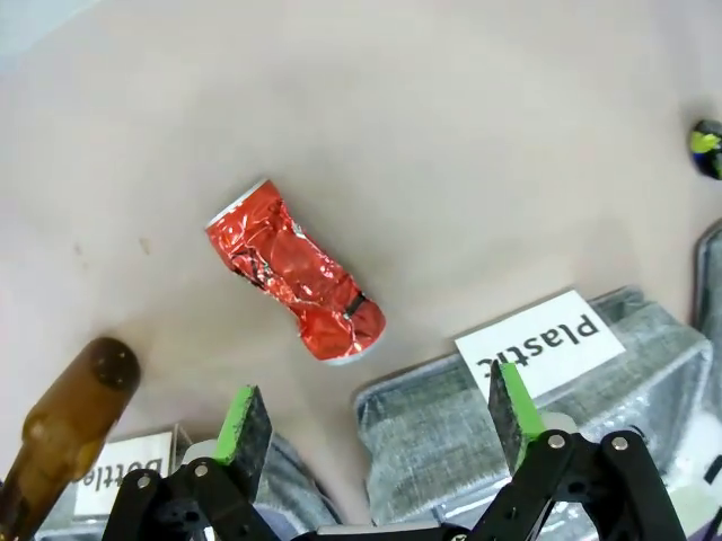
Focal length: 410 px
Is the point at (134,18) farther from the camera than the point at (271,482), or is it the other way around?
point at (271,482)
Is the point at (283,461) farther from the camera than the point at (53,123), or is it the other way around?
point at (283,461)
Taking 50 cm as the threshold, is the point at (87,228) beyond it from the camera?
no
